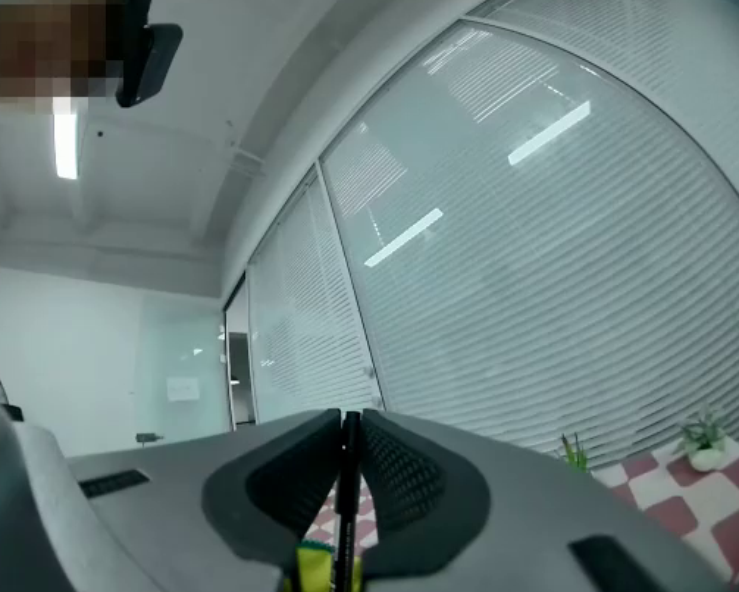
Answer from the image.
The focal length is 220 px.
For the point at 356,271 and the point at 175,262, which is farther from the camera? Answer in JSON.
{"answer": "point at 175,262"}
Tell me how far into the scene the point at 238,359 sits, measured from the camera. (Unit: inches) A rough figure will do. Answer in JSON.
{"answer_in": 83}
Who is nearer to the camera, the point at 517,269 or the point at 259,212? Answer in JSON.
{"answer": "point at 517,269"}
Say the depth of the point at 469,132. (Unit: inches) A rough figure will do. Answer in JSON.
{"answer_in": 22}
